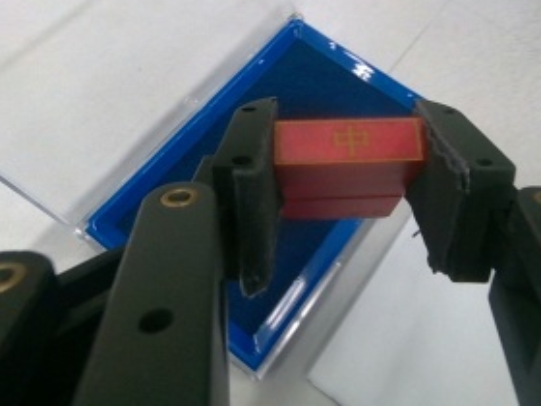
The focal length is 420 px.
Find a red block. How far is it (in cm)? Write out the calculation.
Pixel: (346, 159)
Edges: (277, 169), (422, 166)
Size in the image = sqrt((422 - 277)^2 + (169 - 166)^2) = 145 px
True size ≈ 2.9 cm
Depth = focal length * true size / size in the image = 420 * 2.9 / 145 = 8.4 cm
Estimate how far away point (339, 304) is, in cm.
16.6
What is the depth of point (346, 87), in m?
0.191
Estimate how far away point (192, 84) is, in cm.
20.1
